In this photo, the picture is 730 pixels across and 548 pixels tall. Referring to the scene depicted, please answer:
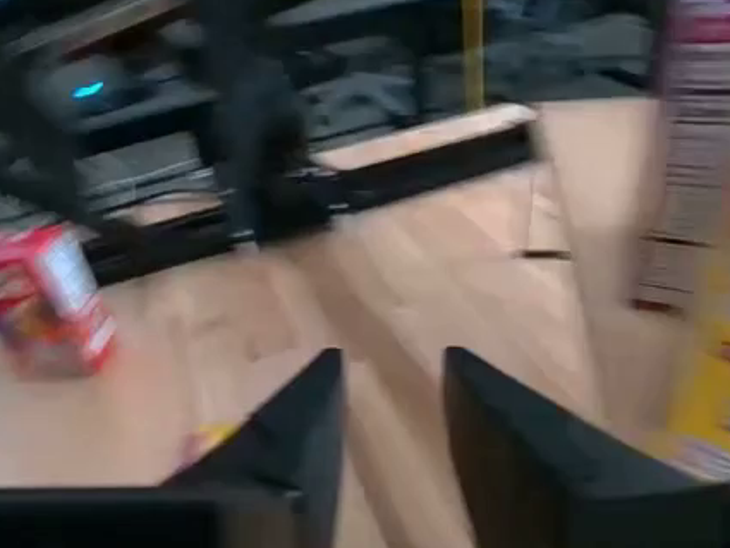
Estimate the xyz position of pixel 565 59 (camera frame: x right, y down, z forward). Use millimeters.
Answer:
(1304, -1394, 3640)

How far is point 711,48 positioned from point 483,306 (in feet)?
1.068

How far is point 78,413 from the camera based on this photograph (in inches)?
16.98

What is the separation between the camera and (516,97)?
10.620ft

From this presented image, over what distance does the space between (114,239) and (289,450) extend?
564mm

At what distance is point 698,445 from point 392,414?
253 mm

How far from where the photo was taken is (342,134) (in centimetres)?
312.4

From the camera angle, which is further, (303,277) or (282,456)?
(303,277)

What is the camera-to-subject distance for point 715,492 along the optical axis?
3.9 cm

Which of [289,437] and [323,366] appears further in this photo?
[323,366]

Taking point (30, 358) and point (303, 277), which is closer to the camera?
point (30, 358)

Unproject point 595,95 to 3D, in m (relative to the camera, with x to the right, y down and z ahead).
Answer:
(1.282, -0.996, 3.131)

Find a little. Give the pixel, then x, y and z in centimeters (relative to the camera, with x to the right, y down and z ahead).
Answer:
(43, 304), at (-25.0, 2.4, 42.4)

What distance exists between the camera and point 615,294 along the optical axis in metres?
0.256

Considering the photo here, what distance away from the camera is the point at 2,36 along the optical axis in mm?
197

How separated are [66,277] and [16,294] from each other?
40 millimetres

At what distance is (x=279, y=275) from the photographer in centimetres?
55.7

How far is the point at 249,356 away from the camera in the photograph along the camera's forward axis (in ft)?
1.532
